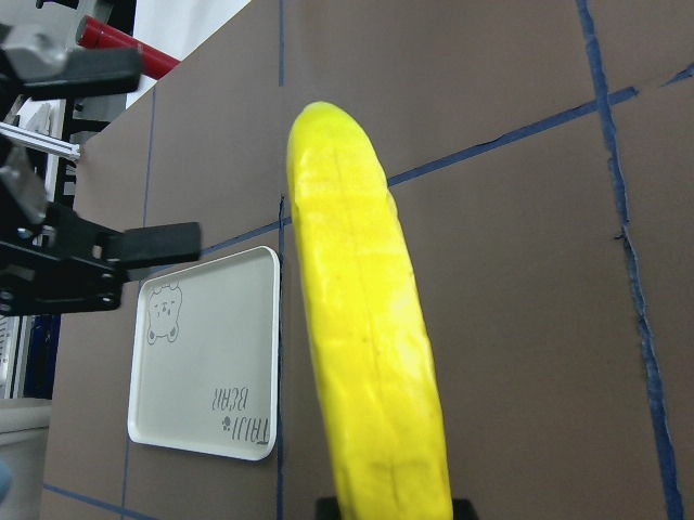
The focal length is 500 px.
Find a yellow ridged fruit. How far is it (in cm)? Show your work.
Location: (370, 340)
Endpoints: (308, 323), (418, 305)
Span in pixels = √((418 - 308)² + (323 - 305)²) = 111 px
Actual span ≈ 2.9 cm
Distance from the camera = focal length · actual span / span in pixels = 500 · 2.9 / 111 = 13.1 cm
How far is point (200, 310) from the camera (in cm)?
75.9
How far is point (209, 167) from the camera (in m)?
0.818
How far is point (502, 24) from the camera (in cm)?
47.8
